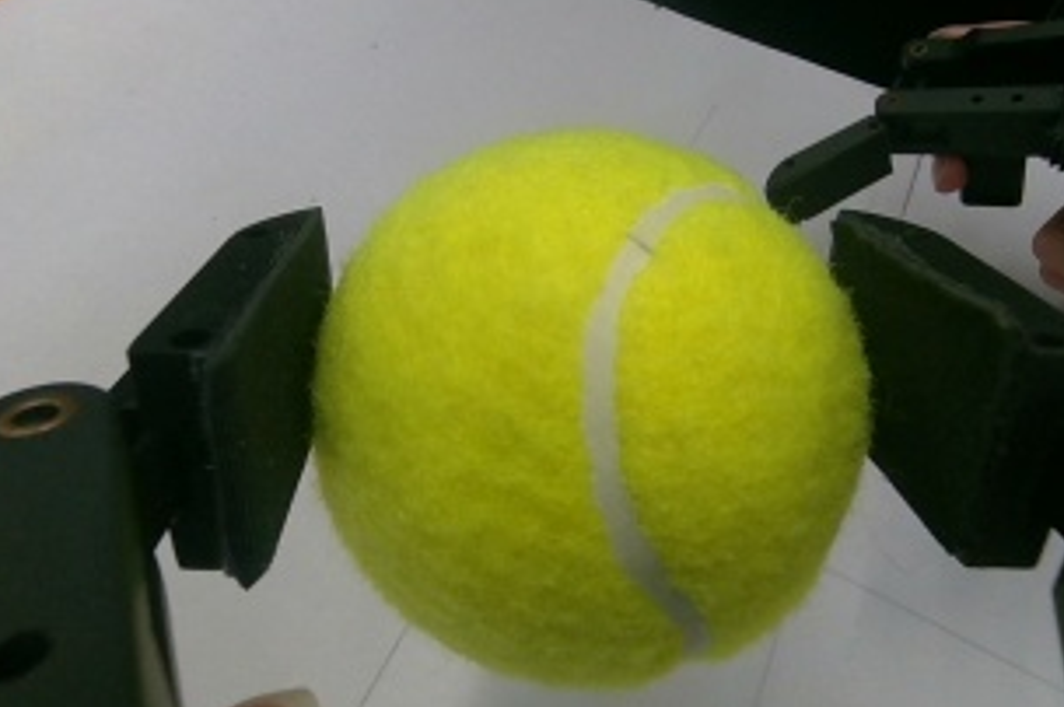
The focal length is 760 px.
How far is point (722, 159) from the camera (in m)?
0.332
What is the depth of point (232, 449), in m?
0.075
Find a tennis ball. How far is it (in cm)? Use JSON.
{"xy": [593, 372], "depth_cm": 5.9}
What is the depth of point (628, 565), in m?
0.063
